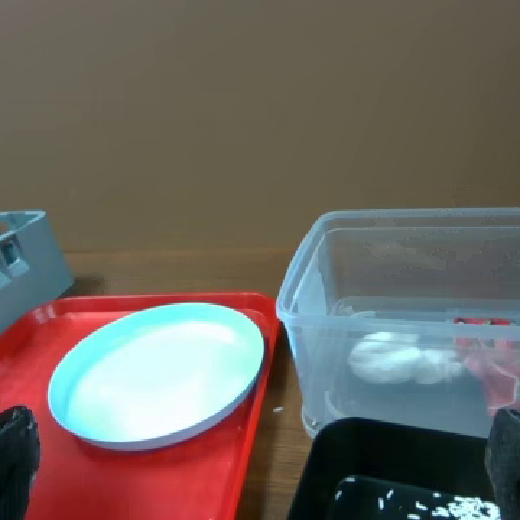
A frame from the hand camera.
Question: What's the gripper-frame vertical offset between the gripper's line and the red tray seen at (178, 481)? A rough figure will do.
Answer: Down by 191 millimetres

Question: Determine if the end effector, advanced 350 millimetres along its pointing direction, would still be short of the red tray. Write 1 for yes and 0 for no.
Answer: 0

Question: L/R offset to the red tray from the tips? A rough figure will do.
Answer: Left by 57 millimetres

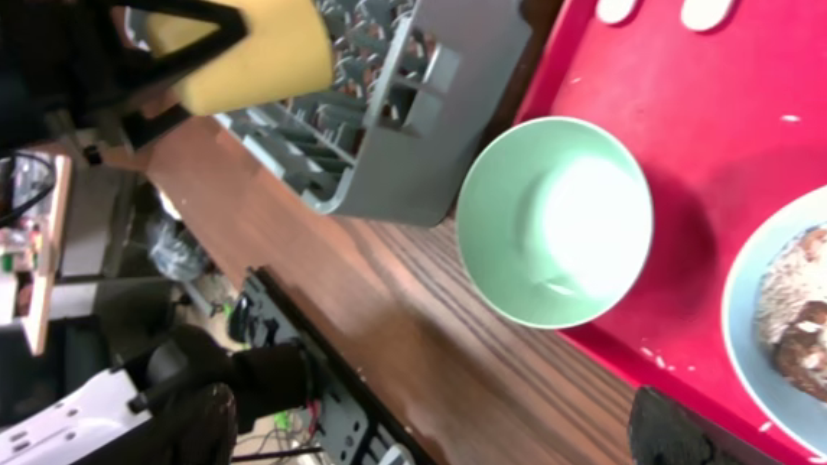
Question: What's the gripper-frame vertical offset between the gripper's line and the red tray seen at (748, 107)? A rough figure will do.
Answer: Up by 31 millimetres

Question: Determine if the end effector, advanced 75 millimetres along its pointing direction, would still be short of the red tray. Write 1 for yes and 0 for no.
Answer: 1

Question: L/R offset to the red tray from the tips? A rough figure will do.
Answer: Right by 163 millimetres

